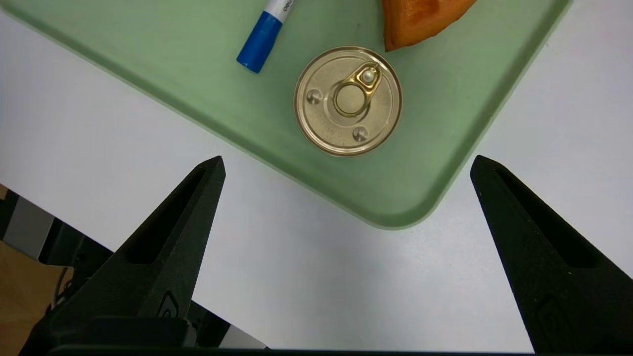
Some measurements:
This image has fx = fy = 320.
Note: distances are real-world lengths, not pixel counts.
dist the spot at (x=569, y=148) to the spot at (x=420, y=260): 5.0 inches
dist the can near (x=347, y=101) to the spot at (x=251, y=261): 5.9 inches
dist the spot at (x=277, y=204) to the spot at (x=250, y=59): 4.2 inches
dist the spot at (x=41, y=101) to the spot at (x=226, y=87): 6.4 inches
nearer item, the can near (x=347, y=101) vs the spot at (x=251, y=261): the can near (x=347, y=101)
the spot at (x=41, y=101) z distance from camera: 10.4 inches
